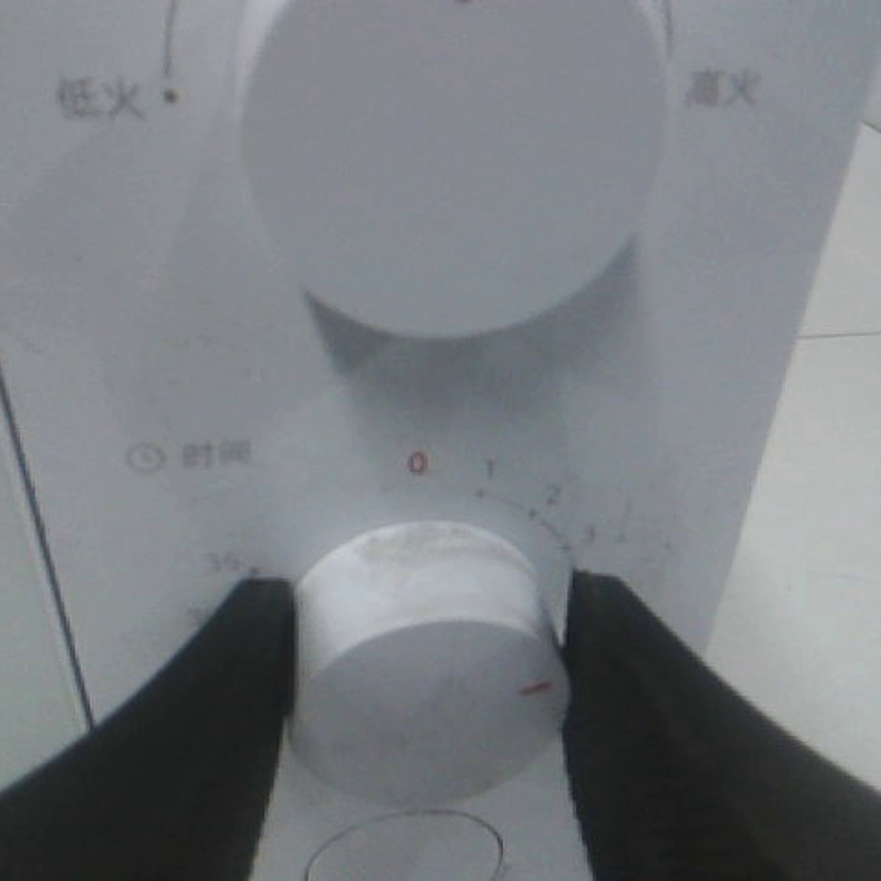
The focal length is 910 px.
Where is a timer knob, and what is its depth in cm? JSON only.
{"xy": [421, 634], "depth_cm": 10.9}
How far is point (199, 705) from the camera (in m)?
0.084
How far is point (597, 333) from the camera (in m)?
0.109
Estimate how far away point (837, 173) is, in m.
0.103
